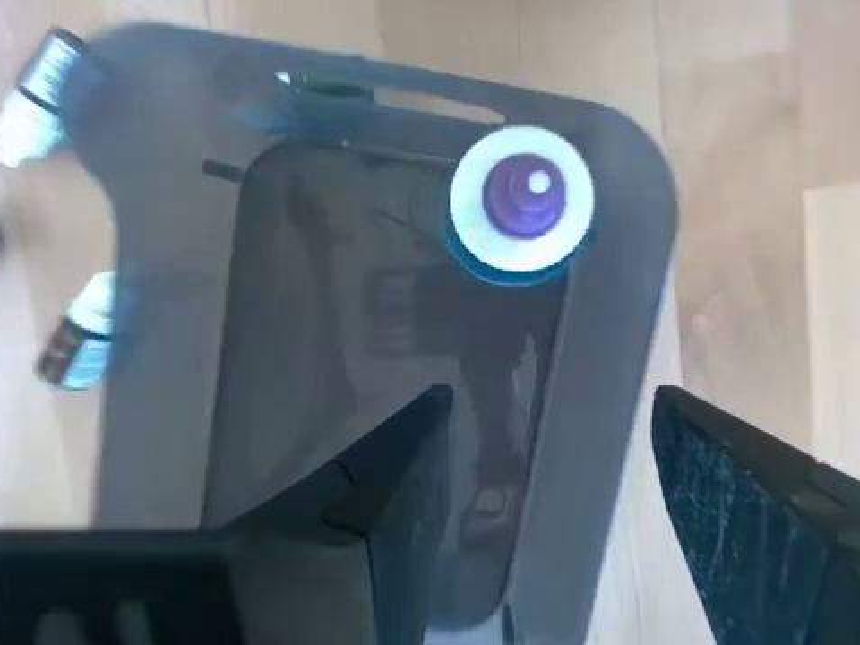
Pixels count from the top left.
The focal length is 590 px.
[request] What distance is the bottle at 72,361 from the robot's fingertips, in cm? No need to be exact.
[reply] about 17 centimetres
